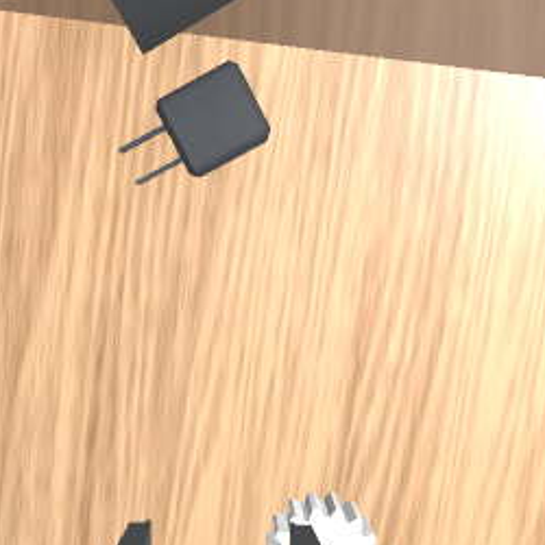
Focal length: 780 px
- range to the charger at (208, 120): 0.27 m
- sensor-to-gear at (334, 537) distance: 0.28 m
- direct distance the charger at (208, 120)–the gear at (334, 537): 0.16 m
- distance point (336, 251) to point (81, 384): 0.11 m
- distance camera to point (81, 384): 0.29 m
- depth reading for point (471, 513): 0.30 m
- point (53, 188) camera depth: 0.29 m
